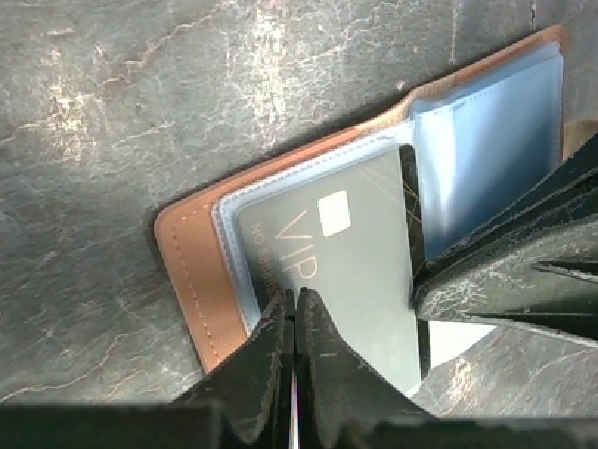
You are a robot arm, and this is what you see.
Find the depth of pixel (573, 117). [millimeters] The depth is 231 millimeters.
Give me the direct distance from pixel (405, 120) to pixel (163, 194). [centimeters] Approximately 7.1 centimeters.
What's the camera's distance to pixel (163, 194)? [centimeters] 12.9 centimeters.
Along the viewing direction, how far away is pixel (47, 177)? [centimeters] Roughly 11.3 centimeters.
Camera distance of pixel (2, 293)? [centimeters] Its depth is about 11.4 centimeters.
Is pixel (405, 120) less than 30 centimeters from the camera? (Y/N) Y
